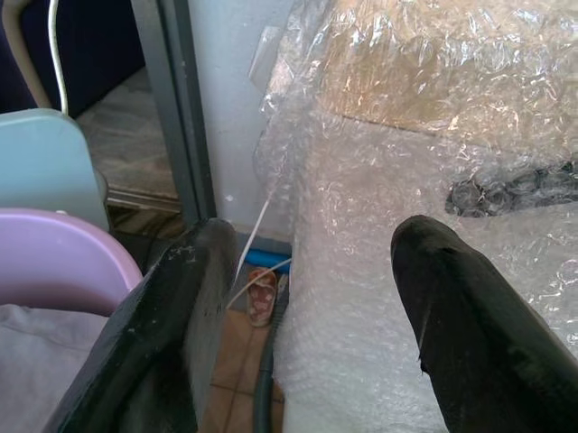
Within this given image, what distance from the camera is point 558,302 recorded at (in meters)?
0.16

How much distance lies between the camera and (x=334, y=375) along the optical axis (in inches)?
10.77

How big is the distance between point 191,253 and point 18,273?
41.1cm

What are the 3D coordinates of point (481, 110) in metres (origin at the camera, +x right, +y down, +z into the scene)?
(0.069, -0.038, 0.131)

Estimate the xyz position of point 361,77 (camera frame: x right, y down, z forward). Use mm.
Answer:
(27, -53, 141)

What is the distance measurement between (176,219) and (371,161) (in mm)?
1012

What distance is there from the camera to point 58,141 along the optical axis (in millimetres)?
403

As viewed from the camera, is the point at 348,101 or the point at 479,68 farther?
the point at 348,101

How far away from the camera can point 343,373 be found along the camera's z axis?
0.27 metres

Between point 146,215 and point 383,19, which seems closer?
point 383,19

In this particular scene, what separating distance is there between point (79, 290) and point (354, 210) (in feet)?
1.12

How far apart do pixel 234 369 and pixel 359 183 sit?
0.80 metres

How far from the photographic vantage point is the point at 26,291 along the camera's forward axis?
395mm

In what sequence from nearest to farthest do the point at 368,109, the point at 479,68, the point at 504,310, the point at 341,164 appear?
the point at 504,310, the point at 479,68, the point at 368,109, the point at 341,164

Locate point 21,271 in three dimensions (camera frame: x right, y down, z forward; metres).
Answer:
(-0.284, 0.058, 0.384)

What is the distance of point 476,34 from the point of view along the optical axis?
12.6 centimetres

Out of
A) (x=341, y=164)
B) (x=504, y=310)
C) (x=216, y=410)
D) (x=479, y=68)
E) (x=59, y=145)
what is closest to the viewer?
(x=504, y=310)

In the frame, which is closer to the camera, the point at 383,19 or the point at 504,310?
the point at 504,310

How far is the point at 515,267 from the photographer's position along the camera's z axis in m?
0.16

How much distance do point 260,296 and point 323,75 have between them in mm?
823

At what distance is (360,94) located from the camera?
0.14 m

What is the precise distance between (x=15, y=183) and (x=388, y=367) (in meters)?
0.42

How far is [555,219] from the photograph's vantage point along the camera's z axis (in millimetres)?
143
